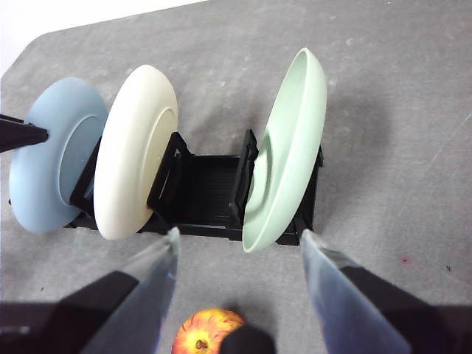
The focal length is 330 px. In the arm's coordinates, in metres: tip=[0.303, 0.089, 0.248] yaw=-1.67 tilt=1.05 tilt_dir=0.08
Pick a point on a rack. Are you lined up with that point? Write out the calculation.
Rack: pixel (207, 200)
Going straight down, the gripper lands at: (311, 352)
Error right in the image ≈ -0.115 m
Error up in the image ≈ 0.184 m
Image right, in the arm's axes = (cos(yaw), sin(yaw)) = (cos(-1.67), sin(-1.67)) = (-0.099, -0.995)
Image up, in the arm's axes = (-sin(yaw), cos(yaw)) = (0.995, -0.099)
Move = error right × image right + error up × image up = -0.115 × (-0.099, -0.995) + 0.184 × (0.995, -0.099) = (0.194, 0.096) m
Goal = tip + move = (0.303, 0.089) + (0.194, 0.096) = (0.497, 0.185) m
Length of the move = √(0.194² + 0.096²) = 0.216 m
Lined up (within 0.02 m)? 0.216 ≥ 0.02, so no
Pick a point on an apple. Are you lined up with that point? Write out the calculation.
Apple: pixel (203, 332)
Going straight down, the gripper lands at: (311, 352)
Error right in the image ≈ -0.086 m
Error up in the image ≈ 0.008 m
Image right, in the arm's axes = (cos(yaw), sin(yaw)) = (cos(-1.67), sin(-1.67)) = (-0.099, -0.995)
Image up, in the arm's axes = (-sin(yaw), cos(yaw)) = (0.995, -0.099)
Move = error right × image right + error up × image up = -0.086 × (-0.099, -0.995) + 0.008 × (0.995, -0.099) = (0.016, 0.085) m
Goal = tip + move = (0.303, 0.089) + (0.016, 0.085) = (0.319, 0.174) m
Length of the move = √(0.016² + 0.085²) = 0.086 m
Lined up (within 0.02 m)? 0.086 ≥ 0.02, so no
